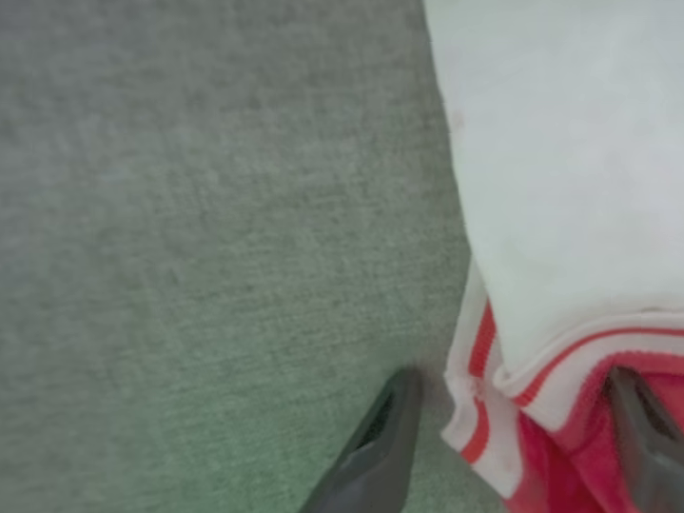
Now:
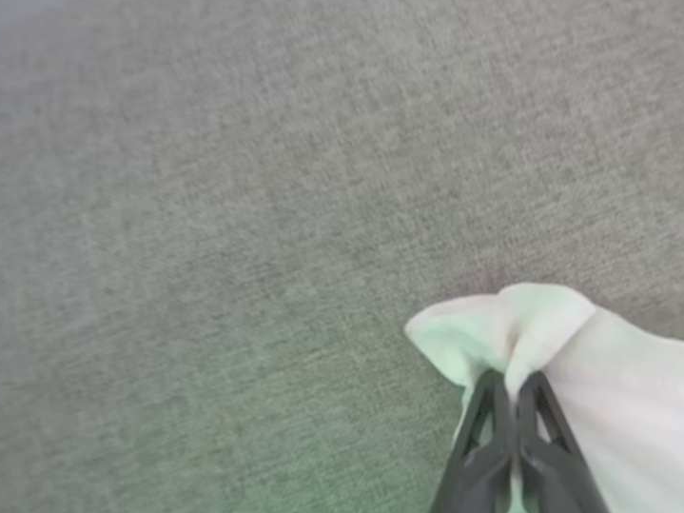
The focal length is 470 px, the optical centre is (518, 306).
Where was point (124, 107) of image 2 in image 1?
out of view
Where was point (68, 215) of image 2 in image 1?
out of view
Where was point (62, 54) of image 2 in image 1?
out of view
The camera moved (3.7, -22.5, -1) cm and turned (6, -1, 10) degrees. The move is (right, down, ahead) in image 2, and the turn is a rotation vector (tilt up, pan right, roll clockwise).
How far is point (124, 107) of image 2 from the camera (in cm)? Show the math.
Same point in image 1: out of view, so can't triangulate
Depth by eye ≈ 12.3 cm
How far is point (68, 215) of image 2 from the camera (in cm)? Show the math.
Same point in image 1: out of view, so can't triangulate
Depth by eye ≈ 12.1 cm
